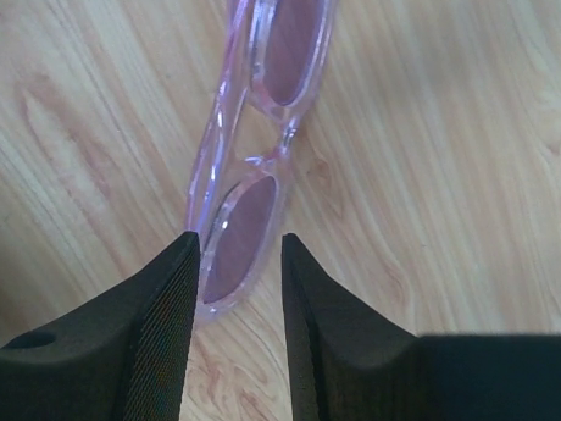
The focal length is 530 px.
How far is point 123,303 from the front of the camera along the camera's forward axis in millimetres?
92

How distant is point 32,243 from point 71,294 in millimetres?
26

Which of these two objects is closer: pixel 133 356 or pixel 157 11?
pixel 133 356

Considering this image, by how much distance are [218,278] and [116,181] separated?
56 mm

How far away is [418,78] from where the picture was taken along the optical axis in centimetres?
19.6

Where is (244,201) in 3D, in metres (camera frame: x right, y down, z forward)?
(-0.014, -0.003, 0.202)

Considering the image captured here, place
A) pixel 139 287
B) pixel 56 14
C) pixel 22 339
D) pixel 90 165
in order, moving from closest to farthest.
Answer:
pixel 22 339, pixel 139 287, pixel 56 14, pixel 90 165

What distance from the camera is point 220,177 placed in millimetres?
198

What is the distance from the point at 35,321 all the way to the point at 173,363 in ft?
0.42

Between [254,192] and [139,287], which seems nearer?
[139,287]

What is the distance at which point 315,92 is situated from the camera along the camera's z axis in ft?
0.63

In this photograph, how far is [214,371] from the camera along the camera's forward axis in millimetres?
230

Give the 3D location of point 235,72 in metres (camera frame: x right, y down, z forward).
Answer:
(-0.016, -0.050, 0.185)

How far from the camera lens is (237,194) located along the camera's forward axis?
0.659ft

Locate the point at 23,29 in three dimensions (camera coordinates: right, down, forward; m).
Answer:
(-0.087, -0.061, 0.170)

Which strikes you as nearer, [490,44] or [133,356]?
[133,356]

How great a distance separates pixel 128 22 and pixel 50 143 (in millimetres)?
52

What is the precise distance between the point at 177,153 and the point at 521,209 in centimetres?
14.3

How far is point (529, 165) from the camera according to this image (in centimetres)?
21.6

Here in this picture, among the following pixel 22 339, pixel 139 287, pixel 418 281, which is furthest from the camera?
pixel 418 281

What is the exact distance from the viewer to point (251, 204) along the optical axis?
0.666ft

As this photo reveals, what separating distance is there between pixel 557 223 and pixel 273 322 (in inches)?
5.04

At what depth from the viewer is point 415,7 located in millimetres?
186
